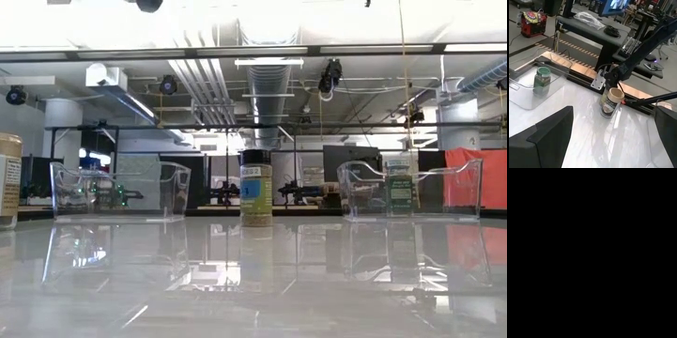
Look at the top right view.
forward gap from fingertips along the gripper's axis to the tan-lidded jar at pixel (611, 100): 40.6 centimetres
